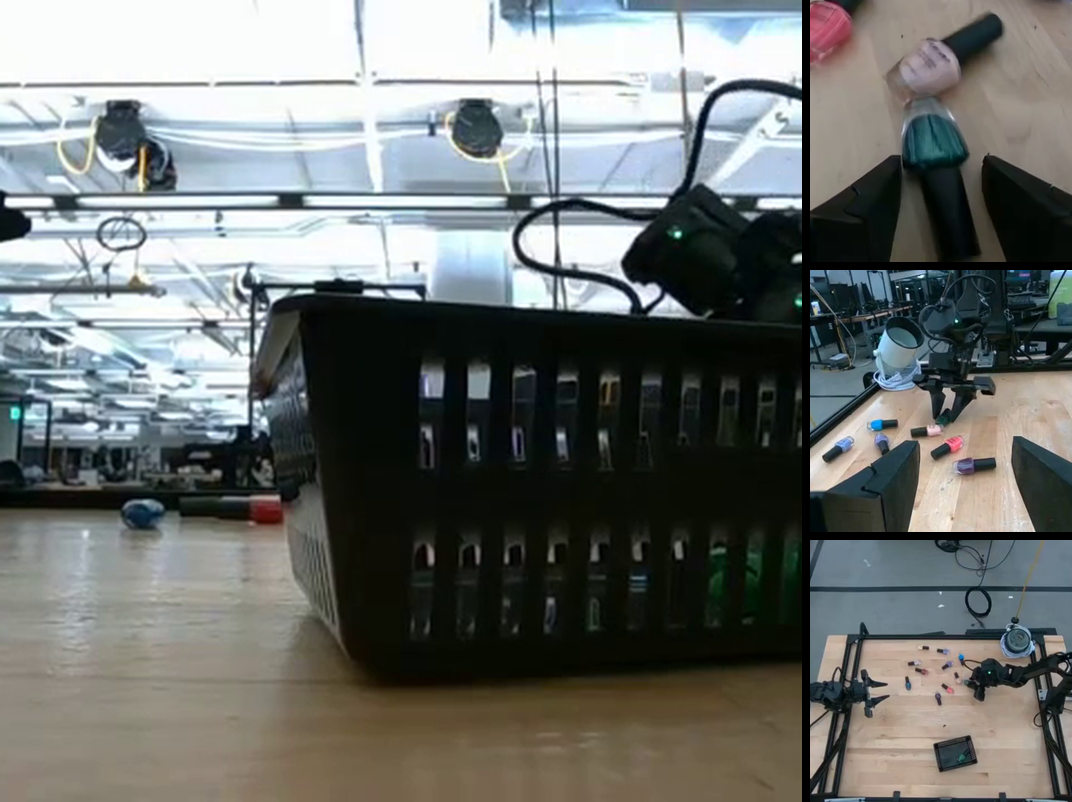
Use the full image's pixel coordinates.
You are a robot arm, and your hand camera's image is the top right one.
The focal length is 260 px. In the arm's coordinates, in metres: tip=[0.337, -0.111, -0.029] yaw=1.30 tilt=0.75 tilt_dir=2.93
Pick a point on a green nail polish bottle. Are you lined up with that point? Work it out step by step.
Green nail polish bottle: pixel (934, 147)
Where the gripper would land if lowered vertically: (940, 164)
Offset right in the image ≈ -0.004 m
Offset up in the image ≈ -0.002 m
Image right, in the arm's axes = (cos(yaw), sin(yaw)) = (cos(1.30), sin(1.30)) = (0.267, 0.964)
Image up, in the arm's axes = (-sin(yaw), cos(yaw)) = (-0.964, 0.267)
Move = offset right × image right + offset up × image up = -0.004 × (0.267, 0.964) + (-0.002) × (-0.964, 0.267) = (0.001, -0.004) m
Target = tip + move = (0.337, -0.111) + (0.001, -0.004) = (0.338, -0.115) m
Distance to move = √(0.001² + (-0.004)²) = 0.004 m
Lined up (within 0.02 m)? 0.004 < 0.02, so yes
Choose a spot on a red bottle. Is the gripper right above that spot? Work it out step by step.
Red bottle: pixel (821, 30)
Where the gripper would land if lowered vertically: (940, 164)
Offset right in the image ≈ -0.046 m
Offset up in the image ≈ 0.046 m
Image right, in the arm's axes = (cos(yaw), sin(yaw)) = (cos(1.30), sin(1.30)) = (0.267, 0.964)
Image up, in the arm's axes = (-sin(yaw), cos(yaw)) = (-0.964, 0.267)
Move = offset right × image right + offset up × image up = -0.046 × (0.267, 0.964) + 0.046 × (-0.964, 0.267) = (-0.057, -0.032) m
Target = tip + move = (0.337, -0.111) + (-0.057, -0.032) = (0.280, -0.143) m
Distance to move = √((-0.057)² + (-0.032)²) = 0.065 m
Lined up (within 0.02 m)? 0.065 ≥ 0.02, so no
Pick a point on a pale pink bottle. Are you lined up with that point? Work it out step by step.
Pale pink bottle: pixel (930, 64)
Where the gripper would land if lowered vertically: (940, 164)
Offset right in the image ≈ -0.004 m
Offset up in the image ≈ 0.028 m
Image right, in the arm's axes = (cos(yaw), sin(yaw)) = (cos(1.30), sin(1.30)) = (0.267, 0.964)
Image up, in the arm's axes = (-sin(yaw), cos(yaw)) = (-0.964, 0.267)
Move = offset right × image right + offset up × image up = -0.004 × (0.267, 0.964) + 0.028 × (-0.964, 0.267) = (-0.028, 0.004) m
Target = tip + move = (0.337, -0.111) + (-0.028, 0.004) = (0.309, -0.107) m
Distance to move = √((-0.028)² + 0.004²) = 0.028 m
Lined up (within 0.02 m)? 0.028 ≥ 0.02, so no
